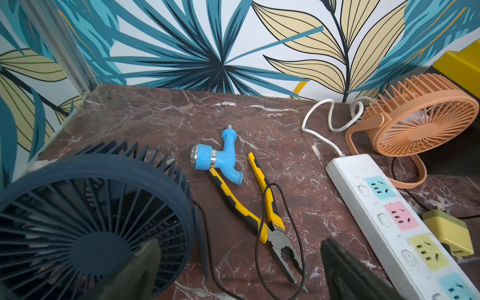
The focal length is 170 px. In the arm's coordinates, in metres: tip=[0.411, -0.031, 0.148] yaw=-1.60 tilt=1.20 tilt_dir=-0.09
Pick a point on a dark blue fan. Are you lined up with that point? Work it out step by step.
Dark blue fan: at (91, 220)
Spot straight below the gripper: (222, 278)
Gap right in the picture ≈ -0.101 m
Gap up in the picture ≈ 0.018 m
Picture right, in the arm's axes = (cos(yaw), sin(yaw)) = (cos(-1.60), sin(-1.60)) = (-0.029, -1.000)
Picture up, in the arm's axes = (-sin(yaw), cos(yaw)) = (1.000, -0.029)
Move = gap right × picture right + gap up × picture up = -0.101 × (-0.029, -1.000) + 0.018 × (1.000, -0.029) = (0.021, 0.100) m
New position = tip + move = (0.411, -0.031) + (0.021, 0.100) = (0.432, 0.069) m
Length of the move = √(0.021² + 0.100²) = 0.102 m
Lined up (within 0.02 m)? 0.102 ≥ 0.02, so no
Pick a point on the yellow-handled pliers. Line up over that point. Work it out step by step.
Yellow-handled pliers: at (271, 212)
Spot straight below the gripper: (222, 278)
Gap right in the picture ≈ 0.062 m
Gap up in the picture ≈ 0.068 m
Picture right, in the arm's axes = (cos(yaw), sin(yaw)) = (cos(-1.60), sin(-1.60)) = (-0.029, -1.000)
Picture up, in the arm's axes = (-sin(yaw), cos(yaw)) = (1.000, -0.029)
Move = gap right × picture right + gap up × picture up = 0.062 × (-0.029, -1.000) + 0.068 × (1.000, -0.029) = (0.066, -0.064) m
New position = tip + move = (0.411, -0.031) + (0.066, -0.064) = (0.477, -0.095) m
Length of the move = √(0.066² + (-0.064)²) = 0.092 m
Lined up before the move (within 0.02 m)? 0.092 ≥ 0.02, so no
